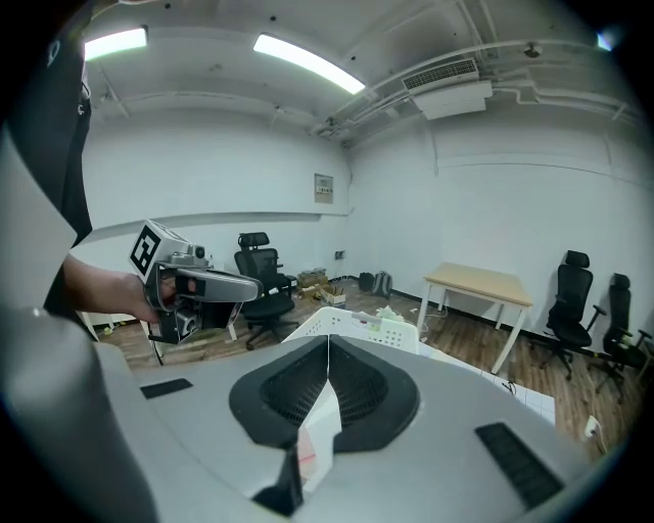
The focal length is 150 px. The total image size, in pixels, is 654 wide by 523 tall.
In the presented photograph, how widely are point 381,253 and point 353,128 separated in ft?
8.07

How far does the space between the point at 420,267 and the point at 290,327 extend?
2.14 meters

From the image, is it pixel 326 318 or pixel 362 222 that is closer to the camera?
pixel 326 318

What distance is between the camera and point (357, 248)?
327.6 cm

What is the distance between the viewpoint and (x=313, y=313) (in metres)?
2.14

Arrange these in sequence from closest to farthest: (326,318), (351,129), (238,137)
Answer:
1. (326,318)
2. (238,137)
3. (351,129)

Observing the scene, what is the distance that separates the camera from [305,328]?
349 mm

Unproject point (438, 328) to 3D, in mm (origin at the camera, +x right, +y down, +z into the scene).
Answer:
(1396, 841, 1628)

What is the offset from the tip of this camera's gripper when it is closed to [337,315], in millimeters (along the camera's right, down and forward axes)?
(32, 95, 312)

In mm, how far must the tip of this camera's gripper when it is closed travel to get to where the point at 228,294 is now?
126

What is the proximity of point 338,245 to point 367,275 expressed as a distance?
3.048ft

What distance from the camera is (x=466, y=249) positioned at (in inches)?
67.28

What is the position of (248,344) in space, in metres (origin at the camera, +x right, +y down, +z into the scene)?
(-0.838, 0.870, 1.408)

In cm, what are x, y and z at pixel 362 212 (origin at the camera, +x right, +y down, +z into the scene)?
(68.4, -100.2, 302.5)

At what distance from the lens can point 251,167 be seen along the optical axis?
2.03 m

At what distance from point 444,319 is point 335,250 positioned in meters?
2.35

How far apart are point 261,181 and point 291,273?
1.67 m

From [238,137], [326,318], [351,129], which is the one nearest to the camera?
[326,318]

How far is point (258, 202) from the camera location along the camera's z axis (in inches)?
87.17

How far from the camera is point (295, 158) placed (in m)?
2.40

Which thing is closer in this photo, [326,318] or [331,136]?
[326,318]

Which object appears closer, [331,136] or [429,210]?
[429,210]

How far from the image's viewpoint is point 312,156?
2.56 metres

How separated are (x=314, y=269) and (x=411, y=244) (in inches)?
72.75

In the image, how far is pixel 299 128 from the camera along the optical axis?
2.29m

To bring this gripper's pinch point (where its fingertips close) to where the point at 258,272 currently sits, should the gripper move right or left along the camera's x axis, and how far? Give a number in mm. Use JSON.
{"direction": "left", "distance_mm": 844}

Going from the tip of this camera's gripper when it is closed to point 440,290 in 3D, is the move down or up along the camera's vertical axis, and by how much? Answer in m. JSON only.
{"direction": "down", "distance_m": 0.383}
